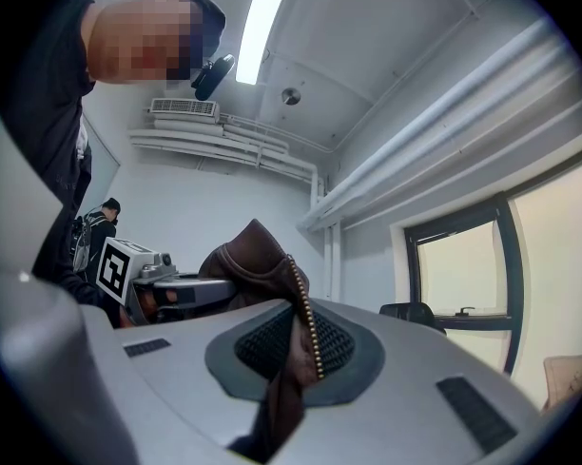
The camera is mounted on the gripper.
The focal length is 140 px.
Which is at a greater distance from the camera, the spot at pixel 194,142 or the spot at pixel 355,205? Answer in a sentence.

Checking the spot at pixel 194,142 against the spot at pixel 355,205, the farther from the camera turns out to be the spot at pixel 194,142.

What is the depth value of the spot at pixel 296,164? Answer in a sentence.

Relative to the camera, the spot at pixel 296,164 sits at a depth of 173.3 cm.

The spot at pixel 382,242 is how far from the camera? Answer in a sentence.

The distance between the camera and the spot at pixel 382,242 comes out to 118.7 cm.

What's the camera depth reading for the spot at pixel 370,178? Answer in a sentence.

Along the camera's viewing axis, the spot at pixel 370,178 is 84.9 cm out.

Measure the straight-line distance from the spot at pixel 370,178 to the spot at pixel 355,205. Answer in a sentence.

The distance of the spot at pixel 370,178 from the spot at pixel 355,205 is about 37.4 cm.

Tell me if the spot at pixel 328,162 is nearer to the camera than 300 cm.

Yep.

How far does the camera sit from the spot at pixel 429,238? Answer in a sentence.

The camera sees the spot at pixel 429,238 at a depth of 94.4 cm.

